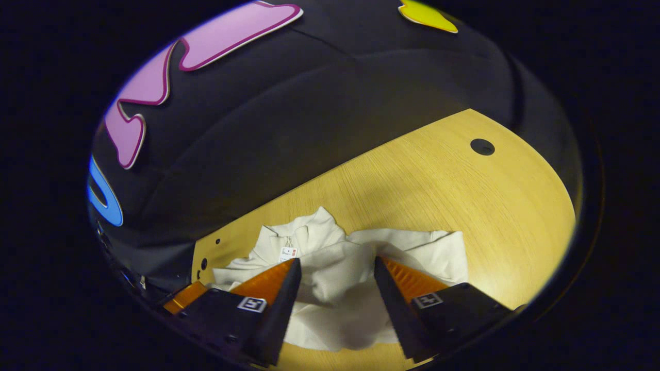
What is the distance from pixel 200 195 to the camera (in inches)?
10.67

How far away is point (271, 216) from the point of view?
357 millimetres

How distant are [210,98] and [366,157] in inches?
12.28

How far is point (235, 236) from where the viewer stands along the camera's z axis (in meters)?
0.37

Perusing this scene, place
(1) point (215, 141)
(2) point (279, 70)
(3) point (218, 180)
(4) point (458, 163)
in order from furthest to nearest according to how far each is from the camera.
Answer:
1. (3) point (218, 180)
2. (4) point (458, 163)
3. (1) point (215, 141)
4. (2) point (279, 70)

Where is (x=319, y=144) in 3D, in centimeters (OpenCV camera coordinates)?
(-1.9, -9.3, 28.5)

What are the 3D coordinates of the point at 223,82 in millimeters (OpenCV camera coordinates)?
(-133, -151, 128)

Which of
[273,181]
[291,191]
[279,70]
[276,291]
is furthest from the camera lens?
[291,191]

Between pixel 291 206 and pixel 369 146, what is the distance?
0.22 meters

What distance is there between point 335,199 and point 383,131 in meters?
0.18

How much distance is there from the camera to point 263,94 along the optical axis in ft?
0.56

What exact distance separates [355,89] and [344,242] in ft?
0.85

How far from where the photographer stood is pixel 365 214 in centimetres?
26.4

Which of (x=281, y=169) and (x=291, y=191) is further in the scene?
(x=291, y=191)

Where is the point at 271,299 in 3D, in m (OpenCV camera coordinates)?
(-0.035, 0.074, 0.073)

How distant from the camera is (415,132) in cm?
31.9

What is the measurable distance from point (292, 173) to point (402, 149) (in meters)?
0.23

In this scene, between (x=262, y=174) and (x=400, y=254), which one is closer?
(x=400, y=254)

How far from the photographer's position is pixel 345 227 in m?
0.27

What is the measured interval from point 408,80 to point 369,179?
227 millimetres

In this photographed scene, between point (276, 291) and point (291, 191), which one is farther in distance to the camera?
point (291, 191)

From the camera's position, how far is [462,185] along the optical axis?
0.21 m

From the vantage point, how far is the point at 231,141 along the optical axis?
0.21 metres
